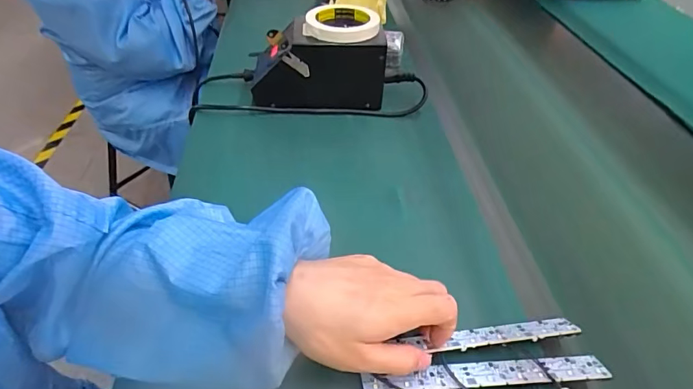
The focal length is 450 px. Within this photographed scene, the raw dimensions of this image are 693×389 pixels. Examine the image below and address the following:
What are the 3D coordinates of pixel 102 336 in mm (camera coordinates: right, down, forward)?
(-187, 109, 343)

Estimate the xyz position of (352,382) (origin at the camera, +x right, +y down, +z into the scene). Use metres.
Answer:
(0.005, 0.143, 0.342)

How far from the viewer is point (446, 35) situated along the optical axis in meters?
0.980

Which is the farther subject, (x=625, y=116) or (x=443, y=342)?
(x=625, y=116)

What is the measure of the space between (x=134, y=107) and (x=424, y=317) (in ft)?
3.074

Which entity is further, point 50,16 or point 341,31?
point 50,16

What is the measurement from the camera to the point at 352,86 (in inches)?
24.28

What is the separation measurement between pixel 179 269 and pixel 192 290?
0.023m

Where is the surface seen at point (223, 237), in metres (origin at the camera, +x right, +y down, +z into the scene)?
(-0.097, 0.034, 0.354)

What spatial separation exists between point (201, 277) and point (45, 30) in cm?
97.0

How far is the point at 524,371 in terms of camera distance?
35.3cm

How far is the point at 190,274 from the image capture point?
1.065 feet

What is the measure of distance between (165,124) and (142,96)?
81mm

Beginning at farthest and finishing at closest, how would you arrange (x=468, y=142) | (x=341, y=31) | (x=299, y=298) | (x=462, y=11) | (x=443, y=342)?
(x=462, y=11)
(x=468, y=142)
(x=341, y=31)
(x=443, y=342)
(x=299, y=298)

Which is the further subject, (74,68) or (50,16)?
(74,68)

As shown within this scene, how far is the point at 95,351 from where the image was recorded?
13.44 inches

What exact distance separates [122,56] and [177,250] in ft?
2.345

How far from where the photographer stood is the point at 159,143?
3.551 ft

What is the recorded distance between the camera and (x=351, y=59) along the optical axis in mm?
603

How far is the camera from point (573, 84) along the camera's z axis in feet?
2.606

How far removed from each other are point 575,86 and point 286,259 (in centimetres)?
70.5

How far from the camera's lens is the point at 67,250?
1.064 ft

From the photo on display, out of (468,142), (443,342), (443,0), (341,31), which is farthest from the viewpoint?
(443,0)
